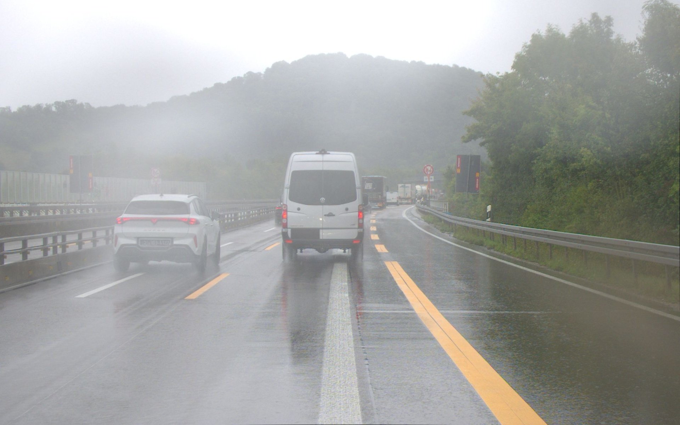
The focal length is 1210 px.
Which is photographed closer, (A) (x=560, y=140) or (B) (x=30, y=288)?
(B) (x=30, y=288)

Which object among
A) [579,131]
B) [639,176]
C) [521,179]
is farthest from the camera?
[521,179]

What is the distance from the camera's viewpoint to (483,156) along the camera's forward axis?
2507 inches

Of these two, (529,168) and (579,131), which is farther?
(529,168)

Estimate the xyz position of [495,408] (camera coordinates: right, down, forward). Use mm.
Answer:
(1151, 1451, 8858)

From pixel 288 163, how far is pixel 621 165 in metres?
14.8

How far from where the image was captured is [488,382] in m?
10.2

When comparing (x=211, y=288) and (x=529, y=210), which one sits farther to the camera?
(x=529, y=210)

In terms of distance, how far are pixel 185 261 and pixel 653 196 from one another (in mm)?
16683

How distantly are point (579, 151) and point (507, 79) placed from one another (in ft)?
66.9

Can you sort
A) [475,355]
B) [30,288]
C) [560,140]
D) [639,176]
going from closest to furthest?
[475,355] → [30,288] → [639,176] → [560,140]

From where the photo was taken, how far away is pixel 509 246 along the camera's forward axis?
37.0 meters

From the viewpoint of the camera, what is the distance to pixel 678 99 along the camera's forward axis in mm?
32570

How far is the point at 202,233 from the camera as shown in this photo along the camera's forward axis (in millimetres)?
23423

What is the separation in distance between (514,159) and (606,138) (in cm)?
2169

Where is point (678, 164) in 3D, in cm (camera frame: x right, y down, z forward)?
(916, -117, 3264)

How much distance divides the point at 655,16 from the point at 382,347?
39.8 feet

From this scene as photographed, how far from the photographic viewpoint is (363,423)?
832cm

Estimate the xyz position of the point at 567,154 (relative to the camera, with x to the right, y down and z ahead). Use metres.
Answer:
(9.05, -2.09, 47.84)

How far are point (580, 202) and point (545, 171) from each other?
11.6m

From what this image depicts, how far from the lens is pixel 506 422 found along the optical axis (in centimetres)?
843

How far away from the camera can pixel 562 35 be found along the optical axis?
59.7 meters

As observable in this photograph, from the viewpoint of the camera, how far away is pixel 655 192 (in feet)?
113
